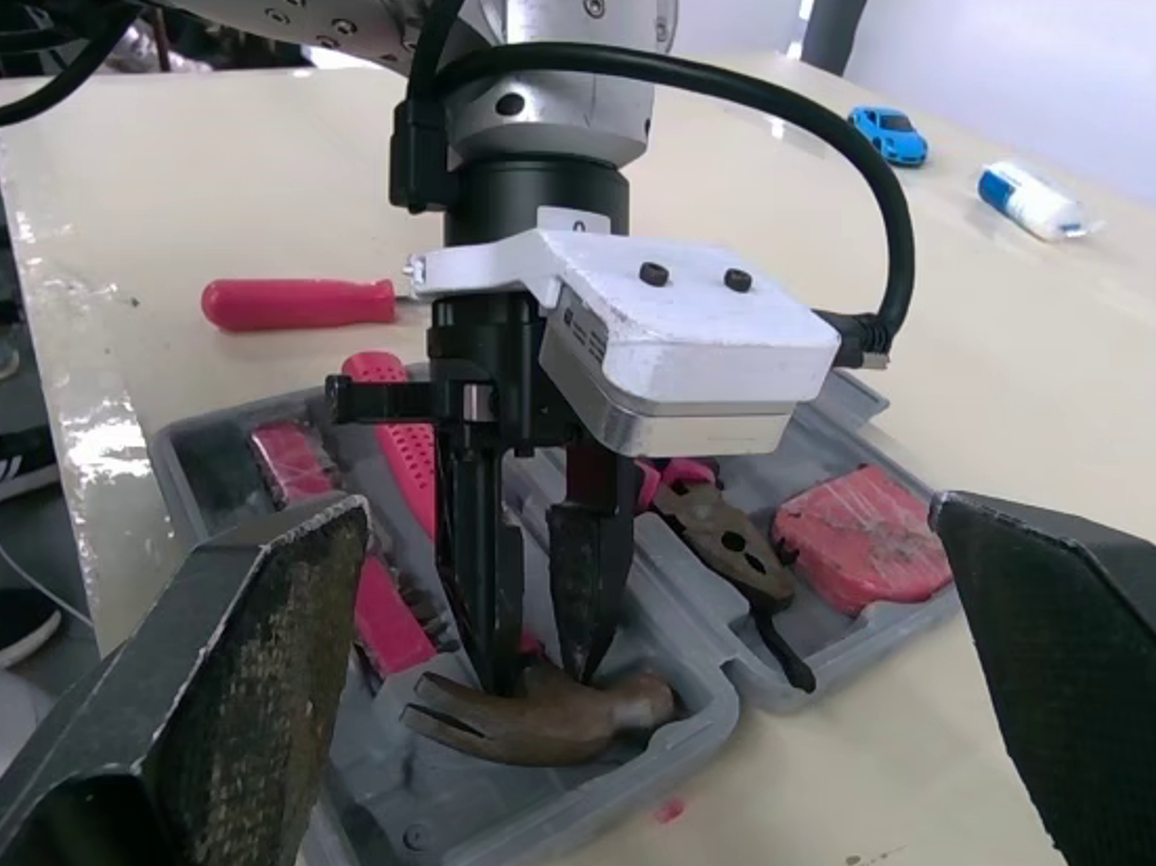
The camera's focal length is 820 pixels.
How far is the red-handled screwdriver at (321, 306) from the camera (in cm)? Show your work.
True span ≈ 8.7 cm
Opposite edges: (202, 306), (395, 306)
Span in the image = 395 − 202 = 193 px
Distance = focal length × true span ÷ span in the image = 820 × 8.7 ÷ 193 = 37.0 cm
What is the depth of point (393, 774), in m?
0.208
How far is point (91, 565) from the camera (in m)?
0.263
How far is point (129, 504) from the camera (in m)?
0.285
